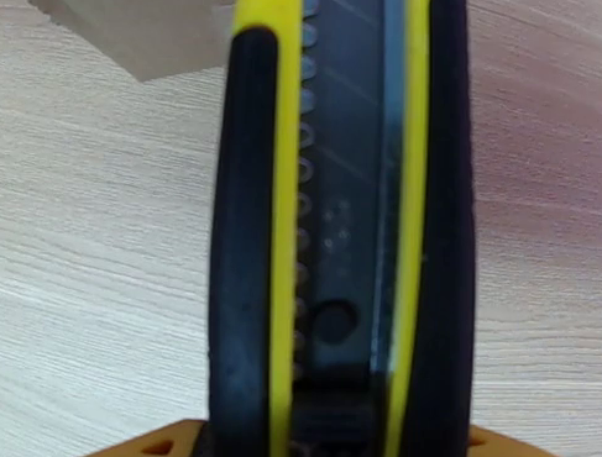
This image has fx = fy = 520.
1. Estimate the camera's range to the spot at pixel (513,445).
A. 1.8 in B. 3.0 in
B
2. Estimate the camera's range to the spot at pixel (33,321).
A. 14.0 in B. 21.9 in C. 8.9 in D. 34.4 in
C
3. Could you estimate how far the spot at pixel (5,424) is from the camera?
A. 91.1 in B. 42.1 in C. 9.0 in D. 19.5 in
C
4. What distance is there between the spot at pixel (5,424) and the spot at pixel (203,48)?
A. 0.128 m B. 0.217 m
B
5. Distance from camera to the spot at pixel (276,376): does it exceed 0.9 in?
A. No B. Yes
B
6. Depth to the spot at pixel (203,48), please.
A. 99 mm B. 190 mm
B
